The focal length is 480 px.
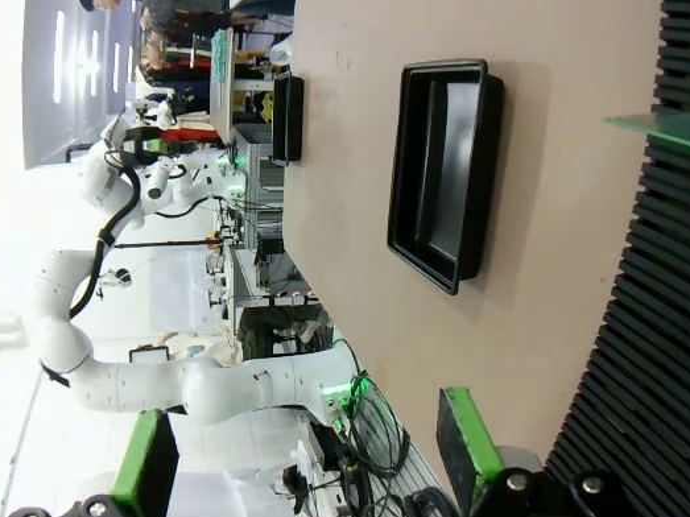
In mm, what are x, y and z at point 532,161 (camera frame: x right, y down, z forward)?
(138, -72, 329)

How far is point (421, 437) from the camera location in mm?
500

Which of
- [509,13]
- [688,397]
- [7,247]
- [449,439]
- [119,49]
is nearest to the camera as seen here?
[449,439]

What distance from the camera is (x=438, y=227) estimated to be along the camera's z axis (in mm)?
458

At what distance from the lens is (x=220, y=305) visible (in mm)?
2794

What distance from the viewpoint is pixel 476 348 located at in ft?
1.324

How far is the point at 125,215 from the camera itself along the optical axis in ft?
3.324

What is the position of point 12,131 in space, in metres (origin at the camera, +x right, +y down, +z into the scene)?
(-2.831, -1.136, 3.303)

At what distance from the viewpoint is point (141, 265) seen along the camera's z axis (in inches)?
117.90

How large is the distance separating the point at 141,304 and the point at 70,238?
3.841 ft

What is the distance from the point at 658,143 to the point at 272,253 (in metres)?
2.880

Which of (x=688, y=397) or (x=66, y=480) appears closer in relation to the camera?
(x=688, y=397)

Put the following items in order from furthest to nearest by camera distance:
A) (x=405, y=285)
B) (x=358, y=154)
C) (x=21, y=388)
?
(x=21, y=388)
(x=358, y=154)
(x=405, y=285)

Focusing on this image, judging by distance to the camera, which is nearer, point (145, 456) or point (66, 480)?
point (145, 456)

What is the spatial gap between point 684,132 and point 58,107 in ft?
17.786

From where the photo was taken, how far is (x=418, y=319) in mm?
505

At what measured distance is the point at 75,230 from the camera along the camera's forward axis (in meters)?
3.755

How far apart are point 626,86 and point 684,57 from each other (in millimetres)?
59

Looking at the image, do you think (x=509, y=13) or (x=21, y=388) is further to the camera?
(x=21, y=388)

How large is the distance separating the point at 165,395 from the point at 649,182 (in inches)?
37.05

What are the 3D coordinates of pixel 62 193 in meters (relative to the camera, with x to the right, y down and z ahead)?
(-2.448, -0.597, 3.637)

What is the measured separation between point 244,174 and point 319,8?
1.916m

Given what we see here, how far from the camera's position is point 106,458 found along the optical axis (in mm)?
2731
